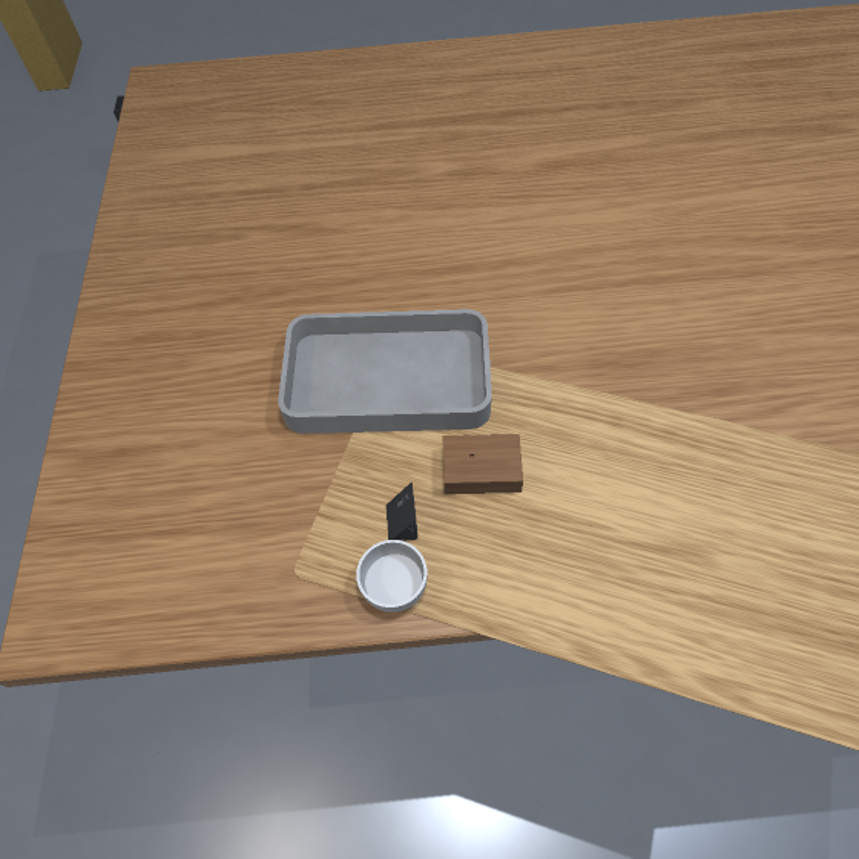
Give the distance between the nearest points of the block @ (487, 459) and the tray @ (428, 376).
approximately 2.3 cm

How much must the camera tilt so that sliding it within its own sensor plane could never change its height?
approximately 32°

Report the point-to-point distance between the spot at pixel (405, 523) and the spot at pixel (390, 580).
approximately 5.7 cm

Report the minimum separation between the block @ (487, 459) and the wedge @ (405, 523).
approximately 3.2 cm

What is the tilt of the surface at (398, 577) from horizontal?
approximately 0°

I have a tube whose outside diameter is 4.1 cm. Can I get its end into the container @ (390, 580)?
yes

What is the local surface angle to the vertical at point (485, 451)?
approximately 90°

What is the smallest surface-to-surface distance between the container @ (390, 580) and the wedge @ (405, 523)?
approximately 1.0 cm

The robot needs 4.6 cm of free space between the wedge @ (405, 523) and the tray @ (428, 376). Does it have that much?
yes

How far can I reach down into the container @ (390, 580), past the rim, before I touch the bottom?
approximately 2.4 cm

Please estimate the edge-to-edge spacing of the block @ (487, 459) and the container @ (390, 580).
approximately 7.4 cm

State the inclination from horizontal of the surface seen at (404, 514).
approximately 57°

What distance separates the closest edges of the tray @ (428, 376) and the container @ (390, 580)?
approximately 14.1 cm

